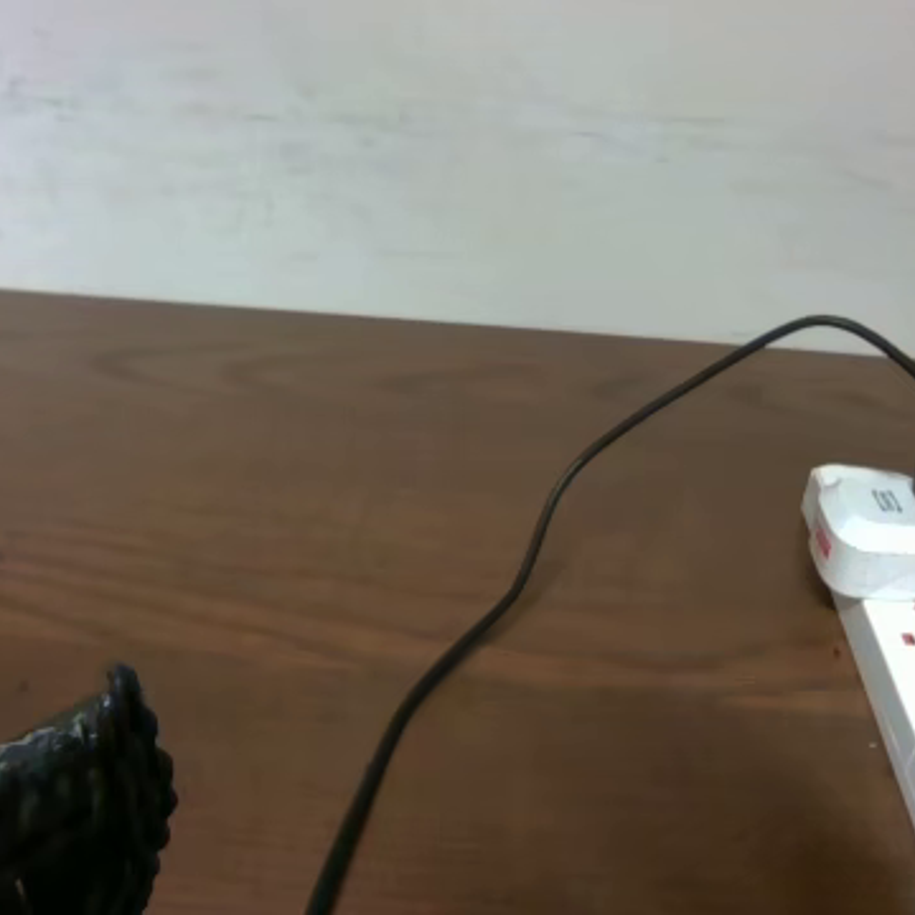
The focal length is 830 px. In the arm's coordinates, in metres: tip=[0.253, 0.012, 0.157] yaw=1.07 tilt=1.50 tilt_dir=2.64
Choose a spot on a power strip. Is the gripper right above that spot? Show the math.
Power strip: pixel (903, 550)
Spot straight below the gripper: below the picture
Offset right in the picture ≈ 0.140 m
Offset up in the picture ≈ 0.201 m
Picture right, in the arm's axes = (cos(yaw), sin(yaw)) = (cos(1.07), sin(1.07)) = (0.480, 0.877)
Picture up, in the arm's axes = (-sin(yaw), cos(yaw)) = (-0.877, 0.480)
Move = offset right · picture right + offset up · picture up = 0.140 · (0.480, 0.877) + 0.201 · (-0.877, 0.480) = (-0.109, 0.219) m
Goal = tip + move = (0.253, 0.012) + (-0.109, 0.219) = (0.144, 0.231) m
Distance to move = √((-0.109)² + 0.219²) = 0.245 m
Lined up (within 0.02 m)? 0.245 ≥ 0.02, so no
